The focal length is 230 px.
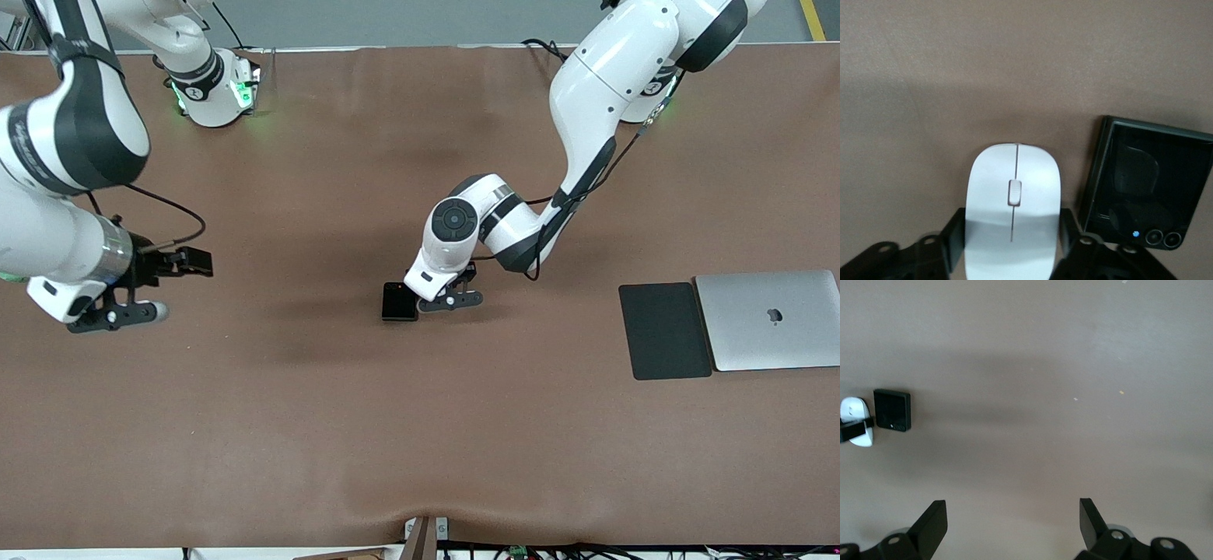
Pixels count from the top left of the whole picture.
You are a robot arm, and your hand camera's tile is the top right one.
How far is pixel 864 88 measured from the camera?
0.443 feet

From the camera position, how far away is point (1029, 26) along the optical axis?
0.132 m

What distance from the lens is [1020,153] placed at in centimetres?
13.3

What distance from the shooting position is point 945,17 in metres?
0.129

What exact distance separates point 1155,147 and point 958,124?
122mm

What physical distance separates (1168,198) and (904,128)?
17.3 cm

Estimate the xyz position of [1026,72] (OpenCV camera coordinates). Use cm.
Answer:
(-0.1, -4.2, 13.7)

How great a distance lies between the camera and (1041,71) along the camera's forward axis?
13.8 cm

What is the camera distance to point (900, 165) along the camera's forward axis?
146 millimetres

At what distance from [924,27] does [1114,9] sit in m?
0.112

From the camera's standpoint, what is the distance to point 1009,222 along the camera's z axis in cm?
13.3

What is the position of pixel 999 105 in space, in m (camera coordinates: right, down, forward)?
(-0.018, -0.023, 0.141)

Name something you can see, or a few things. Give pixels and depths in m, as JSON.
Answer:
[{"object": "mouse", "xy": [1012, 208], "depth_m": 0.132}]

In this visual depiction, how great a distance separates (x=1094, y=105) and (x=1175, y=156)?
0.190 ft

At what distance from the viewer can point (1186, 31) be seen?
13.7 centimetres
